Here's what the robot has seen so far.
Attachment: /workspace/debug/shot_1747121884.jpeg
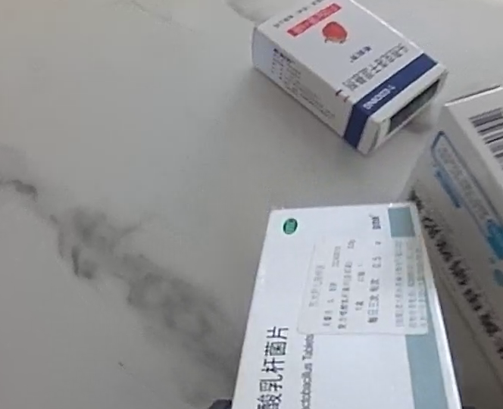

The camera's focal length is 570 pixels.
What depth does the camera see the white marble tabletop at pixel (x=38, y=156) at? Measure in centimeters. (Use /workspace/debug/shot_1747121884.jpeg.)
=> around 27.8 centimeters
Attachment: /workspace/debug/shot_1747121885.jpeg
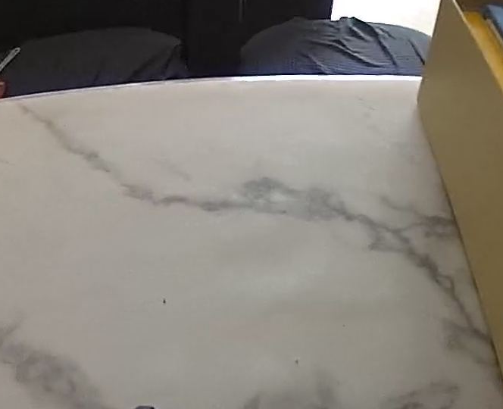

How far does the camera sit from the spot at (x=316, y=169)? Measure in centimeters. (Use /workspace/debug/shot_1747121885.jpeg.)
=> around 40.0 centimeters
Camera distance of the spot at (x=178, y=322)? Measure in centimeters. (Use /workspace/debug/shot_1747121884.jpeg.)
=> around 23.8 centimeters
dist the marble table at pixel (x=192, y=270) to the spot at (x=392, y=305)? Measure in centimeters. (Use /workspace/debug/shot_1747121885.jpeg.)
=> around 12.4 centimeters
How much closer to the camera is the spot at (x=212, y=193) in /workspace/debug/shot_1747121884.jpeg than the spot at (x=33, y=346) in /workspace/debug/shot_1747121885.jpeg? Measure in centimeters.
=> 4.2 centimeters
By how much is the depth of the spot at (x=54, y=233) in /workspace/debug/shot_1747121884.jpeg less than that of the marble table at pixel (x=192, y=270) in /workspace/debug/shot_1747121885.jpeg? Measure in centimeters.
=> 8.7 centimeters
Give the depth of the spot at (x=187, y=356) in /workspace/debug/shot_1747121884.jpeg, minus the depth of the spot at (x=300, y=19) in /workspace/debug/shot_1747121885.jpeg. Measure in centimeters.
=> -86.0 centimeters
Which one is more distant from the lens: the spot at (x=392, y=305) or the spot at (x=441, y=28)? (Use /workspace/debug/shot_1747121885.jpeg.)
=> the spot at (x=441, y=28)
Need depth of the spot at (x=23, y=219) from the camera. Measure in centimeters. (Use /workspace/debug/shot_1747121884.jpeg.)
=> around 26.1 centimeters
